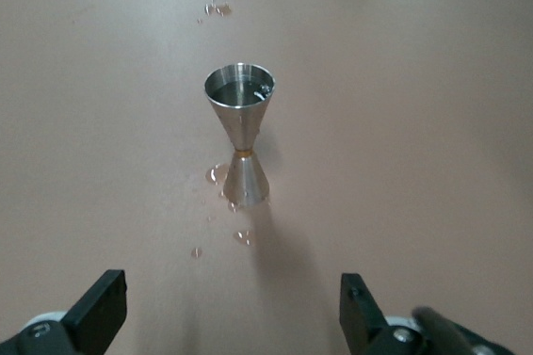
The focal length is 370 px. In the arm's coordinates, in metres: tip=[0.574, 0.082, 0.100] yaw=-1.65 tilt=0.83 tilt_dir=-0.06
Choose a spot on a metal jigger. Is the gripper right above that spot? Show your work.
Metal jigger: at (239, 89)
Going straight down, the gripper lands at: (247, 353)
Gap right in the image ≈ 0.001 m
Gap up in the image ≈ 0.136 m
Image right, in the arm's axes = (cos(yaw), sin(yaw)) = (cos(-1.65), sin(-1.65)) = (-0.079, -0.997)
Image up, in the arm's axes = (-sin(yaw), cos(yaw)) = (0.997, -0.079)
Move = gap right × image right + gap up × image up = 0.001 × (-0.079, -0.997) + 0.136 × (0.997, -0.079) = (0.136, -0.012) m
Goal = tip + move = (0.574, 0.082) + (0.136, -0.012) = (0.710, 0.070) m
Length of the move = √(0.136² + (-0.012)²) = 0.137 m
Lined up (within 0.02 m)? 0.137 ≥ 0.02, so no
